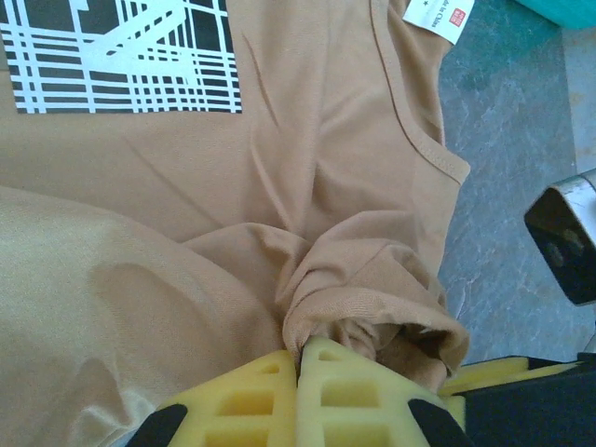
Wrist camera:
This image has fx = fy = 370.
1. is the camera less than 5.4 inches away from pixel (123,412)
Yes
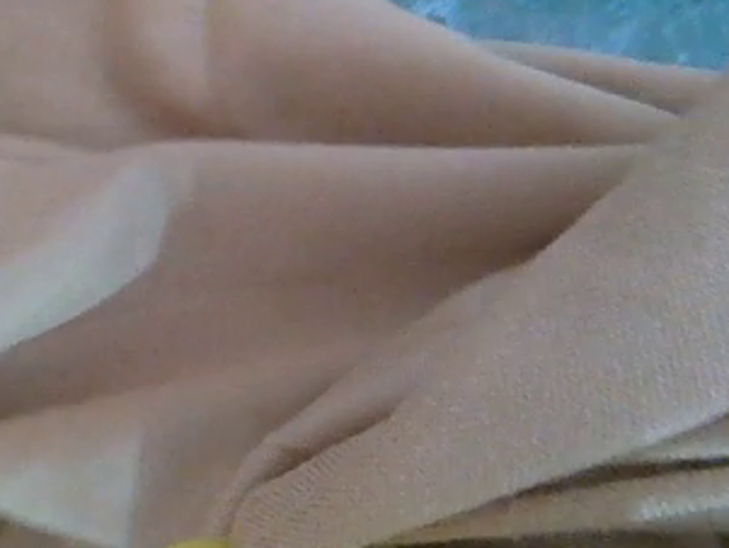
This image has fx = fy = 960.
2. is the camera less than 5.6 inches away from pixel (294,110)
No
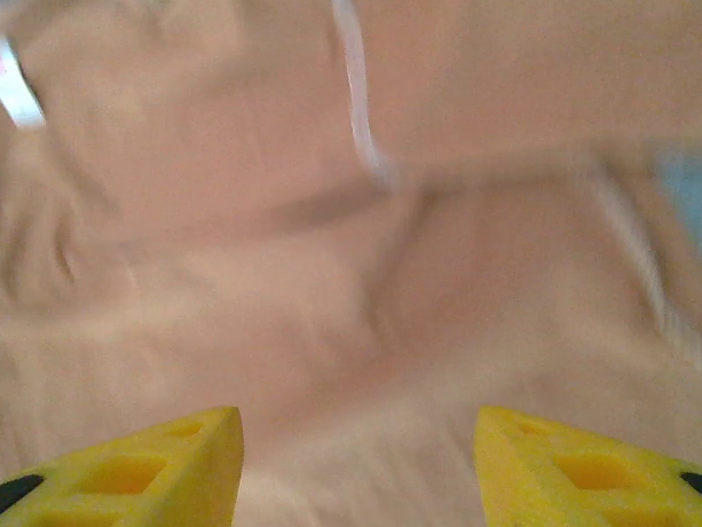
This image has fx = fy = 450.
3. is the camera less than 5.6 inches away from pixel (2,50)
No
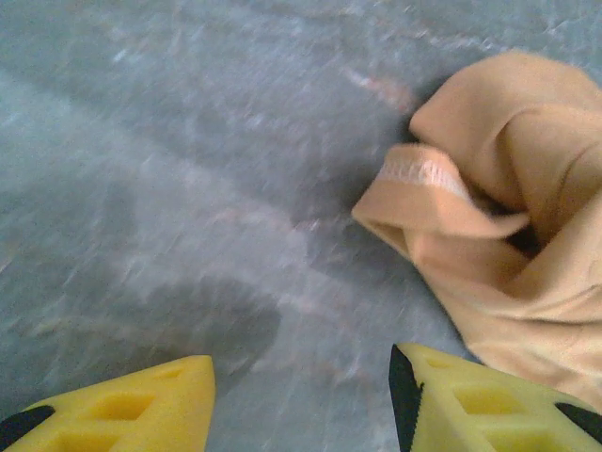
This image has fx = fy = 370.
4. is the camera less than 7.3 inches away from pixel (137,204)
Yes
